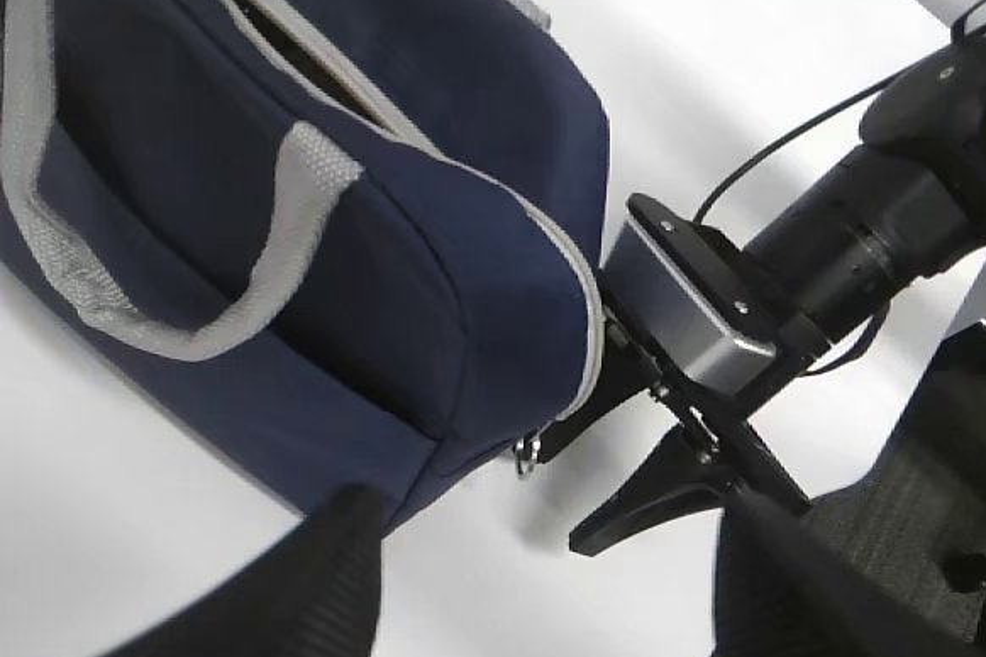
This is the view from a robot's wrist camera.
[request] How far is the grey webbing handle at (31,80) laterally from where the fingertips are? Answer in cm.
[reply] Left by 13 cm.
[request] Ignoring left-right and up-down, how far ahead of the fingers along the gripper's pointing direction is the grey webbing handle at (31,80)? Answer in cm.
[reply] 12 cm.
